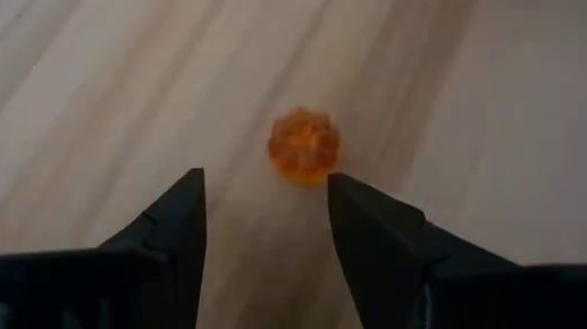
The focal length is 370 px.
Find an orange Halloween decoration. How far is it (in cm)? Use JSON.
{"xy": [304, 134], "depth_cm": 12.2}
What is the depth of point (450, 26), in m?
0.137
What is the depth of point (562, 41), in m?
0.131
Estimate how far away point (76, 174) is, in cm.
13.0
